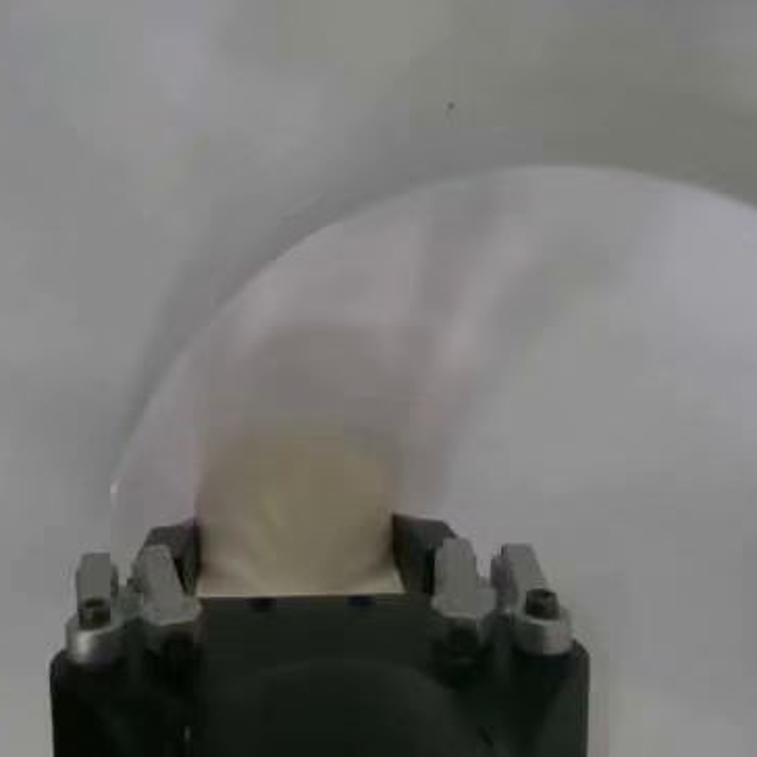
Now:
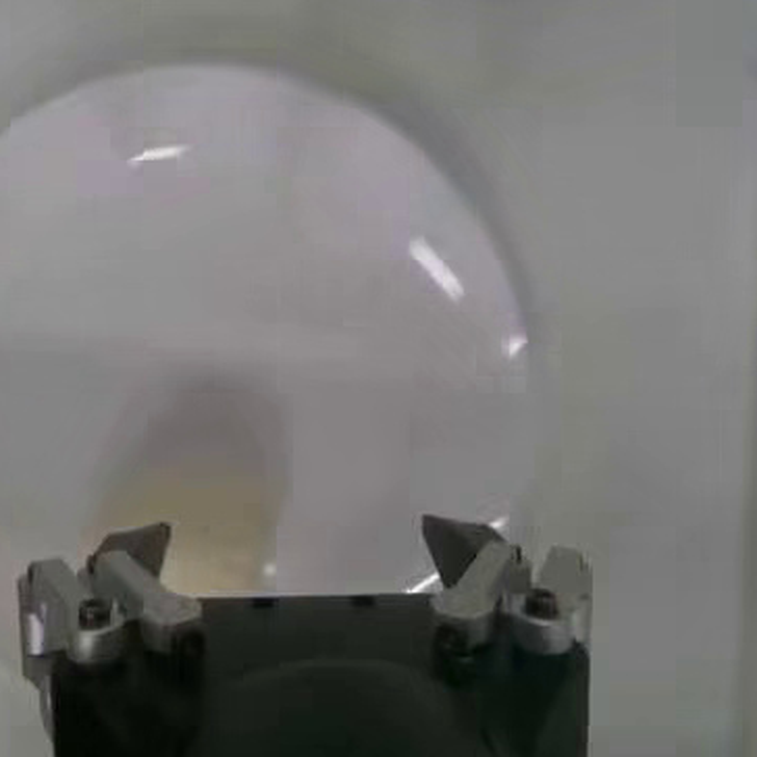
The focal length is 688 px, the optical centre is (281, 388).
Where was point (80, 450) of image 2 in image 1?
hidden
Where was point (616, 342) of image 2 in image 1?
out of view
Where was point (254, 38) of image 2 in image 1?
[633, 111]
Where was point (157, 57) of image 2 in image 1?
[491, 137]
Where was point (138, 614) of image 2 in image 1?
on the gripper
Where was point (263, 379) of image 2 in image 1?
[590, 601]
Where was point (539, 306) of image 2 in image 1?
out of view
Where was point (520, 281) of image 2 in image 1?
out of view
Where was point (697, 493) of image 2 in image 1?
out of view
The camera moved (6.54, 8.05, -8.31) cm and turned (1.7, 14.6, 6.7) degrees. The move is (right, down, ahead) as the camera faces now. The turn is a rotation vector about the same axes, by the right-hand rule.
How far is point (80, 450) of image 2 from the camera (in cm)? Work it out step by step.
Same point in image 1: hidden, so can't triangulate
Depth by eye: about 33.2 cm
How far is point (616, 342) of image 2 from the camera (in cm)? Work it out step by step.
Same point in image 1: out of view, so can't triangulate
Depth by eye: about 39.3 cm
